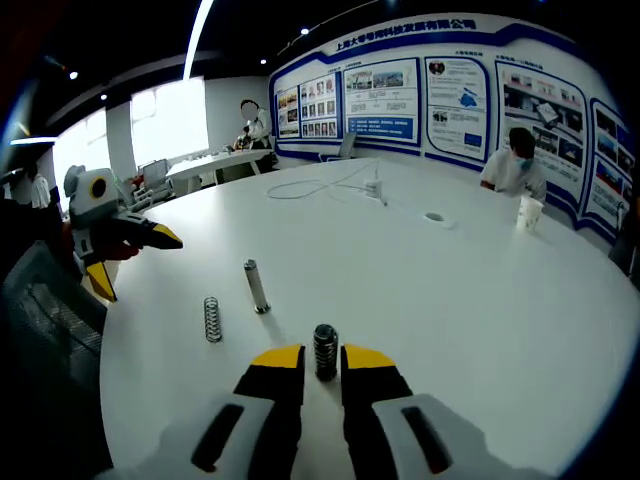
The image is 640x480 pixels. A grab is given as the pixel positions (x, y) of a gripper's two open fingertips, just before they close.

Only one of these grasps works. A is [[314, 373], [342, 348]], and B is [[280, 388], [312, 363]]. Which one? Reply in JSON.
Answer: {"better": "A", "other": "finger_hits_object"}

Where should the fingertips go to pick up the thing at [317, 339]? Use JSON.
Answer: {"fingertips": [[298, 359], [351, 356]]}

